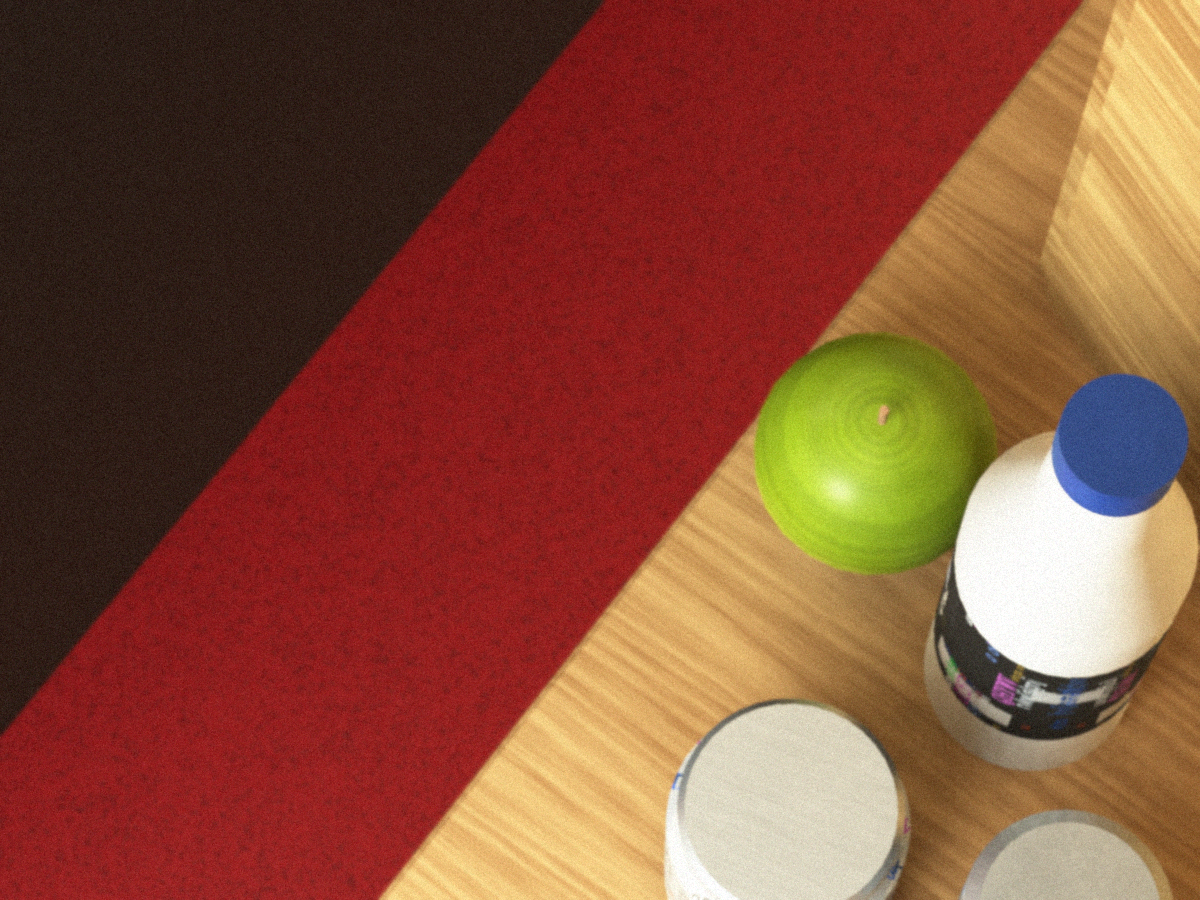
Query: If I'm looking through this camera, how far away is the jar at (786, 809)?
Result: The jar at (786, 809) sits about 1037 mm away.
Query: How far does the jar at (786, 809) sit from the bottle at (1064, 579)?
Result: Roughly 108 mm in a straight line.
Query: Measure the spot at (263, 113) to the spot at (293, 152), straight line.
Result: About 75 mm.
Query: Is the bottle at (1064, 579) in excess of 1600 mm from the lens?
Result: No
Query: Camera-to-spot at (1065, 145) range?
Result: It's about 1190 mm away.
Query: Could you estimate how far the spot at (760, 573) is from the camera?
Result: That's 1153 mm.
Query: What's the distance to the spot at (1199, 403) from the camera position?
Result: Its depth is about 1097 mm.
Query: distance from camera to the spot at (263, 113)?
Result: Roughly 1779 mm.
